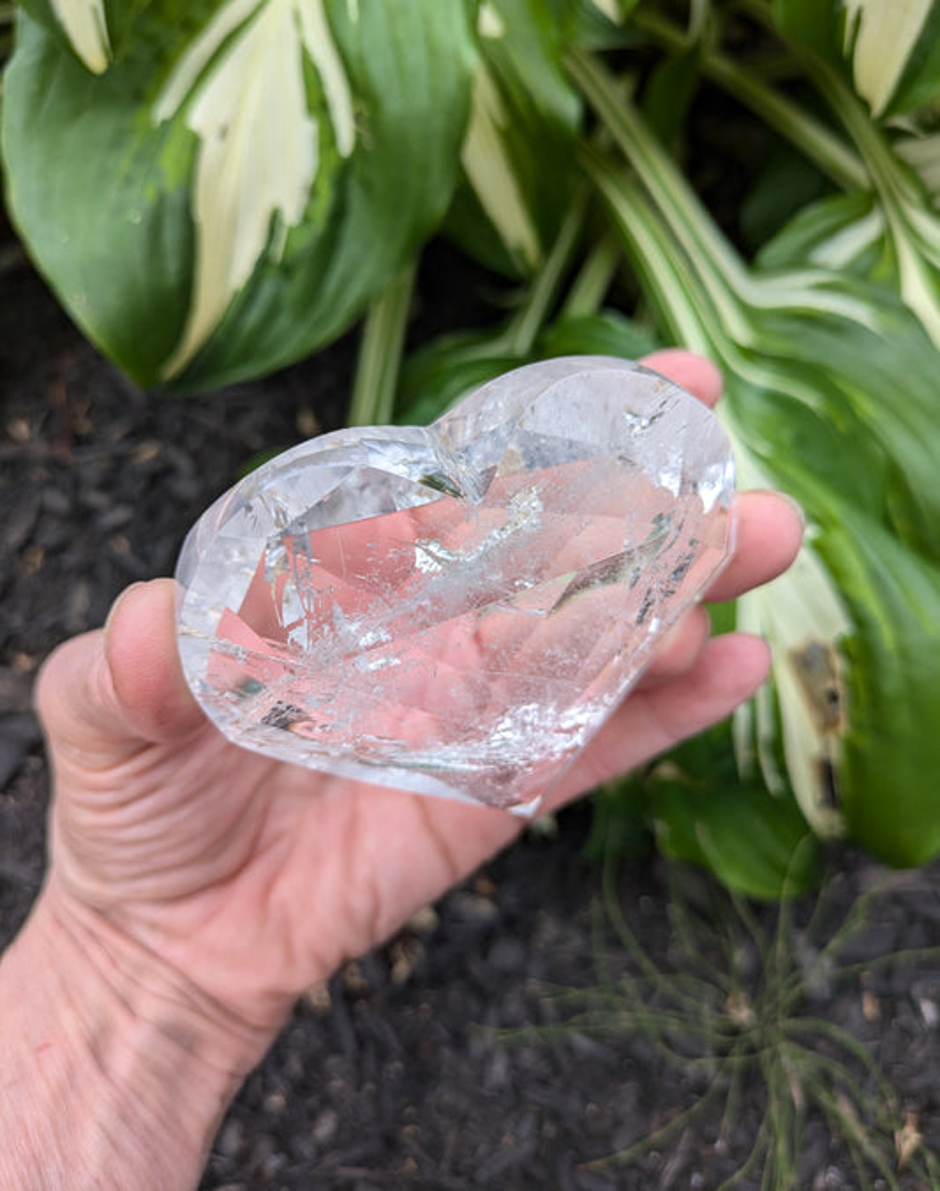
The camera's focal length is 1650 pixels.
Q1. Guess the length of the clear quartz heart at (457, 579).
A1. Maybe 10.0 centimeters.

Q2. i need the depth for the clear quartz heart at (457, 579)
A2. Close to 28.2 centimeters.

